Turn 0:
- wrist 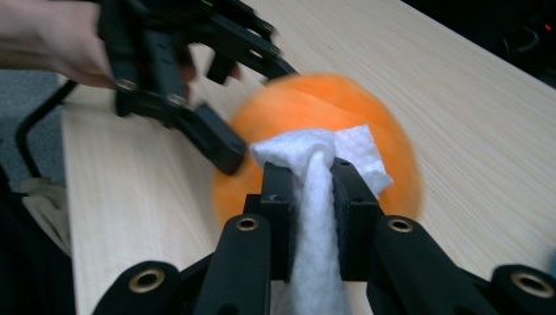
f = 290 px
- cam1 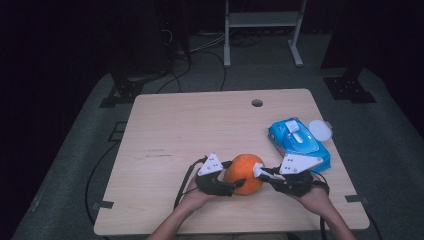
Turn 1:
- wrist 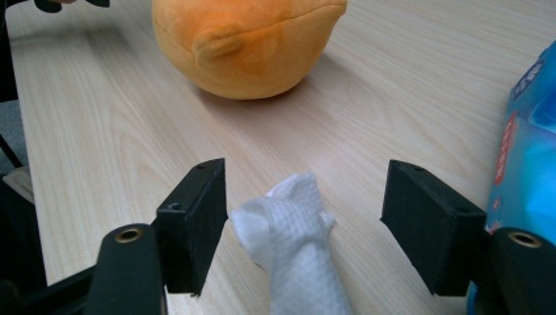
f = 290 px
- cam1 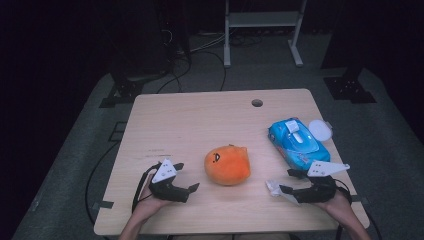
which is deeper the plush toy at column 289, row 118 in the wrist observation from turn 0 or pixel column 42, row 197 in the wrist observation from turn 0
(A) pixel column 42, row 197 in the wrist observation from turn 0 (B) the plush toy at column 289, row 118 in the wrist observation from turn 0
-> (A) pixel column 42, row 197 in the wrist observation from turn 0
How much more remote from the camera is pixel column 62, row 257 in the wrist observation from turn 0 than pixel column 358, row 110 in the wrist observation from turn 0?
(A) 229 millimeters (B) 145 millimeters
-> (B) 145 millimeters
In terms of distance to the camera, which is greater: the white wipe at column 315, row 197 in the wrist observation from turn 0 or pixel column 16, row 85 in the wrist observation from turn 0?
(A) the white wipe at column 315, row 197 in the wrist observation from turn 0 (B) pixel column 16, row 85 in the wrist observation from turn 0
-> (B) pixel column 16, row 85 in the wrist observation from turn 0
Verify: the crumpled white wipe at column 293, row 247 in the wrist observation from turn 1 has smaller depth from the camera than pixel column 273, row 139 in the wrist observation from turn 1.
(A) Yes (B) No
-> (A) Yes
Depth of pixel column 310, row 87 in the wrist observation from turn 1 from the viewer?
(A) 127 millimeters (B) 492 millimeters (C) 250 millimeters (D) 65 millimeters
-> (C) 250 millimeters
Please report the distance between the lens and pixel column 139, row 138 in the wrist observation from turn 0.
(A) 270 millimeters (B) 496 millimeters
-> (A) 270 millimeters
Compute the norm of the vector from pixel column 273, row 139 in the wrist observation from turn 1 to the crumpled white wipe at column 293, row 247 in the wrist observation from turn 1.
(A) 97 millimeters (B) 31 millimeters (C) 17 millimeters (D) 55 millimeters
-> (A) 97 millimeters
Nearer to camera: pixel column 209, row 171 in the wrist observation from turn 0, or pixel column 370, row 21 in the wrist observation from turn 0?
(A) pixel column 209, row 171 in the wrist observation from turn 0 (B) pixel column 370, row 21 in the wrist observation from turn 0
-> (A) pixel column 209, row 171 in the wrist observation from turn 0
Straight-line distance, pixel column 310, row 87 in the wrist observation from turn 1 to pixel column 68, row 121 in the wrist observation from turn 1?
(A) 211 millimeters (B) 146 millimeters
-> (A) 211 millimeters
